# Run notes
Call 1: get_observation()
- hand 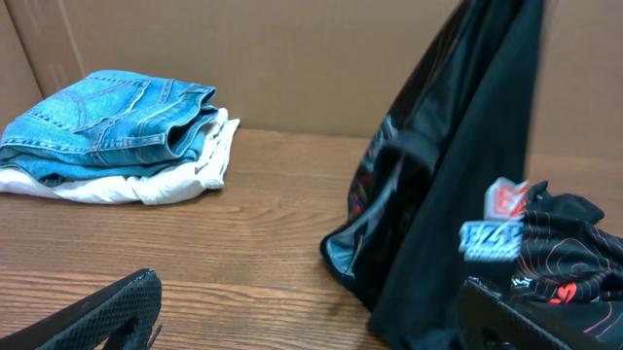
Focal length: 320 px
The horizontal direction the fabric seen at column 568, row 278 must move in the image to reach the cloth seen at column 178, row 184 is left.
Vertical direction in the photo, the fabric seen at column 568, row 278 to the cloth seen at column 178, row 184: up.
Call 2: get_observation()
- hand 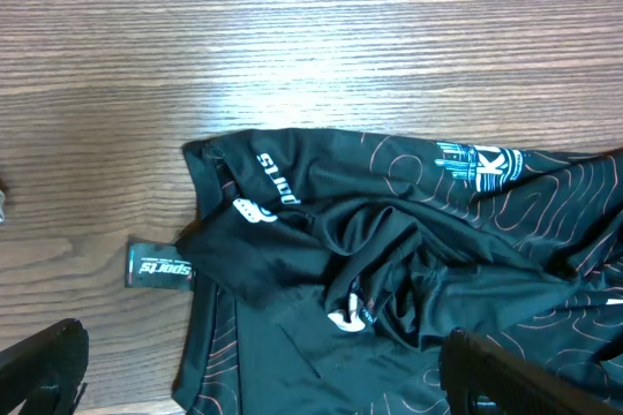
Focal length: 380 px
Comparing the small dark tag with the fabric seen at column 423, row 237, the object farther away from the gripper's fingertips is the fabric.
